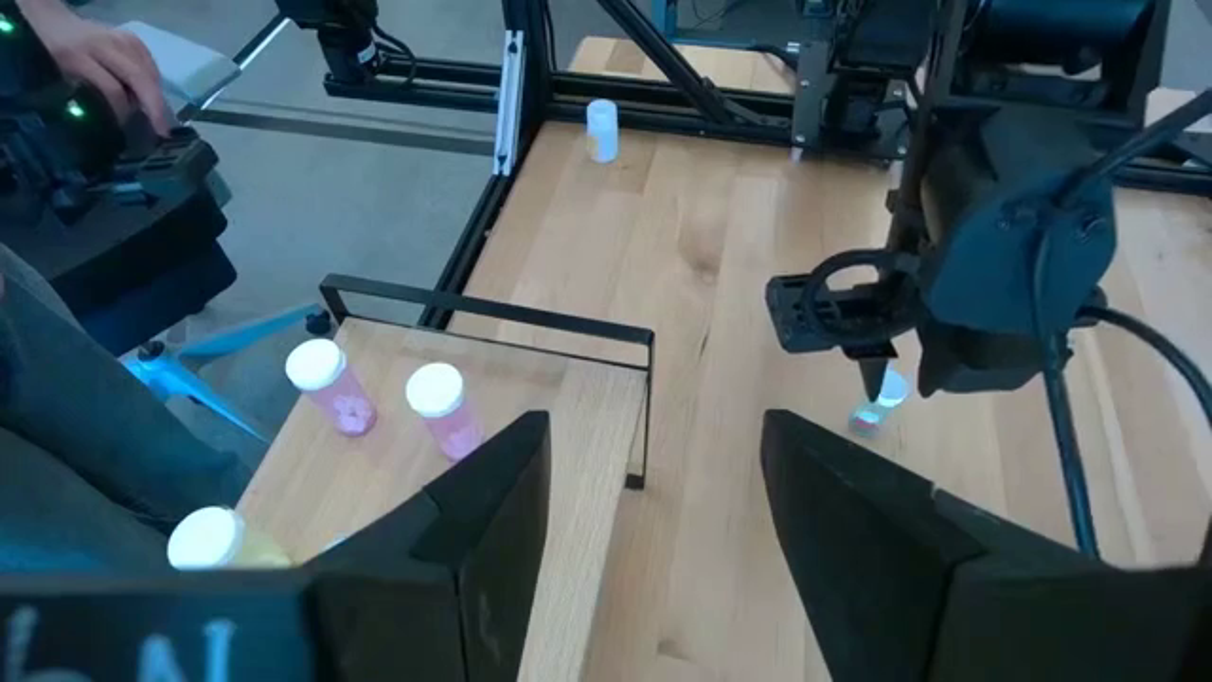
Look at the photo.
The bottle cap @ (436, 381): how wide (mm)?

approx. 27 millimeters

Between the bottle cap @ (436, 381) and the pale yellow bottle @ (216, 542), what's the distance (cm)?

approx. 11.0 centimeters

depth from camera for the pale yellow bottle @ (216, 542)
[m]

approx. 0.248 meters

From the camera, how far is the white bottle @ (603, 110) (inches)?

approx. 25.7 inches

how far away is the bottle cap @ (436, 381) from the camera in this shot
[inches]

approx. 11.4 inches

